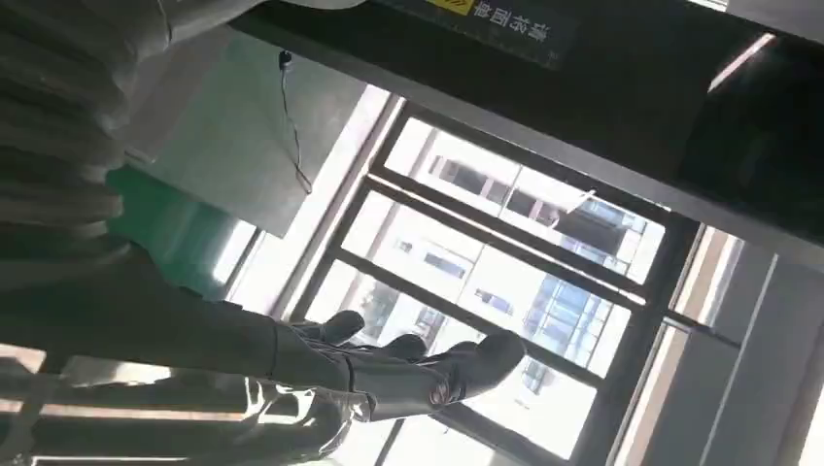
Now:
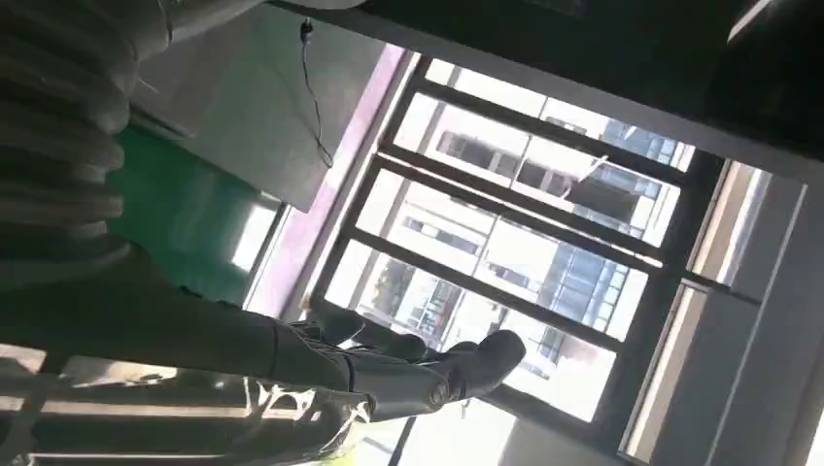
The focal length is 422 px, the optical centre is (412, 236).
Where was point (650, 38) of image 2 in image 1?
[627, 97]
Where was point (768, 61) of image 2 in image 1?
[743, 129]
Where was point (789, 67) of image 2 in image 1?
[763, 137]
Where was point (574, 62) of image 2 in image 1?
[549, 116]
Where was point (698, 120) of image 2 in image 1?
[672, 185]
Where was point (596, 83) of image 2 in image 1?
[570, 140]
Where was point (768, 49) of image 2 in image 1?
[743, 118]
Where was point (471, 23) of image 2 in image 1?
[446, 70]
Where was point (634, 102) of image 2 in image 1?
[608, 161]
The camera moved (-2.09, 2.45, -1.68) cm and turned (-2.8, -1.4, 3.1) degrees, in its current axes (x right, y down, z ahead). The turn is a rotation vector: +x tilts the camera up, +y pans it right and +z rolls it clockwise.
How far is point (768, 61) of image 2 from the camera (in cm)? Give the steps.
In image 1: (743, 129)
Lens distortion: small
Without the rotation = (743, 129) rotated by (2.8, 1.4, -3.1) degrees = (758, 86)
Disparity in y = 86 - 61 = 25 px
Pixels from centre = 86 - 236 = -150 px
Depth = (focal length * move down - pixels from centre * move ahead) / disparity = (422 * 2.45 - (-150) * (-1.68)) / 25 = (1033.9 - 252) / 25 = 781.9 / 25 = 31.3 cm
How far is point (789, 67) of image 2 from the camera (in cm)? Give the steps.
In image 1: (763, 137)
Lens distortion: small
Without the rotation = (763, 137) rotated by (2.8, 1.4, -3.1) degrees = (779, 93)
Disparity in y = 93 - 67 = 26 px
Pixels from centre = 93 - 236 = -143 px
Depth = (focal length * move down - pixels from centre * move ahead) / disparity = (422 * 2.45 - (-143) * (-1.68)) / 26 = (1033.9 - 240.24) / 26 = 793.66 / 26 = 30.5 cm
